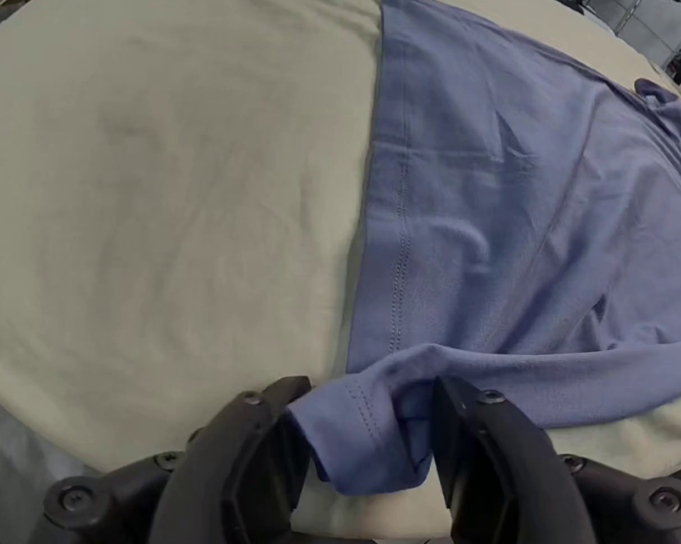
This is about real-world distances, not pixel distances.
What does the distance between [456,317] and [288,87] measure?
0.564 feet

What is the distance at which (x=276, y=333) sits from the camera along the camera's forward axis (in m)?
0.13

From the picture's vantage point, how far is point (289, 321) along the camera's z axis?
5.23 inches

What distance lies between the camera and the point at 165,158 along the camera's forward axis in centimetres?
14.9

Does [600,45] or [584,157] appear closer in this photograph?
[584,157]

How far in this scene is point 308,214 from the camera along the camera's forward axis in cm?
14.9

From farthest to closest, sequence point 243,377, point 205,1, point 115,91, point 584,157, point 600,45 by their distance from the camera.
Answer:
1. point 600,45
2. point 205,1
3. point 584,157
4. point 115,91
5. point 243,377

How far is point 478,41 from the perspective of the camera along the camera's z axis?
9.93 inches

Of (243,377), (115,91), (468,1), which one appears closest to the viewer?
(243,377)

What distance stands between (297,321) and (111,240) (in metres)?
0.10

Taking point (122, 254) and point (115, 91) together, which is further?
point (115, 91)

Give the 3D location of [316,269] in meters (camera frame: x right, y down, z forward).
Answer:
(-0.011, -0.001, 0.142)

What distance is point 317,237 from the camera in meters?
0.15

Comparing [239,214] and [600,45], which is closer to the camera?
[239,214]

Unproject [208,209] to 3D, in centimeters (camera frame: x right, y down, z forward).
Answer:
(-6.3, -2.9, 14.1)

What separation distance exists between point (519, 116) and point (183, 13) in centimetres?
32.5

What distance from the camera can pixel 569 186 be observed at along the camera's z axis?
7.18 inches

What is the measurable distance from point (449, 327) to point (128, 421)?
0.15 meters

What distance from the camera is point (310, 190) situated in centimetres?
15.3

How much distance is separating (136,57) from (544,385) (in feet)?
1.17

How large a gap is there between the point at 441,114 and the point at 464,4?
309mm

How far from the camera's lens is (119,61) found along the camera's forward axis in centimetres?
17.9

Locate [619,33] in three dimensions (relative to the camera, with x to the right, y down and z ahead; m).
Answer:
(2.849, -2.439, 1.736)
